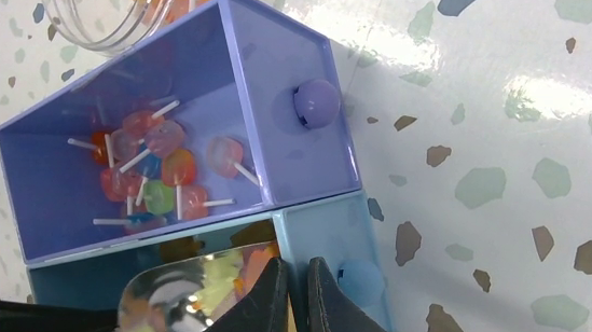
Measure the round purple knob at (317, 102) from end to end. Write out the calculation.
Physical size ≈ 1.8 cm
Opposite edges: (317, 79), (317, 127)
Apparent size = 127 - 79 = 48 px
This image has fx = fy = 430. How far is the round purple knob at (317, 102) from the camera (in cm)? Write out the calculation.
Depth = focal length * physical size / apparent size = 430 * 1.8 / 48 = 16.1 cm
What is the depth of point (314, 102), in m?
0.158
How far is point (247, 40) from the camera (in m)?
0.143
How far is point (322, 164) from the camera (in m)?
0.171
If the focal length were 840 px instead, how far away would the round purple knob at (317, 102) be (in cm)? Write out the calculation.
Depth = focal length * physical size / apparent size = 840 * 1.8 / 48 = 31.5 cm
